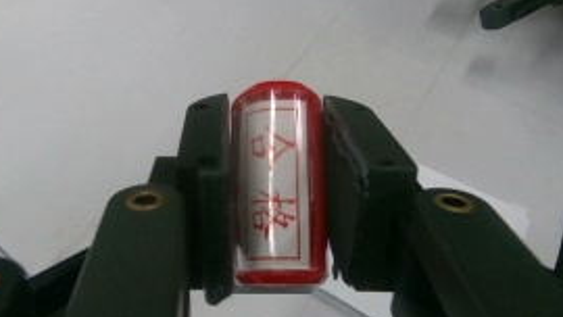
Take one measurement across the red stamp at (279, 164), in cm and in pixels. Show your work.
Real size ≈ 4.7 cm
Edge pixels: (279, 82), (279, 288)
Apparent size = 288 - 82 = 206 px
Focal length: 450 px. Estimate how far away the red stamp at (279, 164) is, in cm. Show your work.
Distance = focal length · real size / apparent size = 450 · 4.7 / 206 = 10.3 cm
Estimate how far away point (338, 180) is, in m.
0.096
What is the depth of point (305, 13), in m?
0.363
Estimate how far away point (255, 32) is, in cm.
34.6
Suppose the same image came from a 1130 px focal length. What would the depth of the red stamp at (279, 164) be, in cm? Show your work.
Distance = focal length · real size / apparent size = 1130 · 4.7 / 206 = 25.8 cm
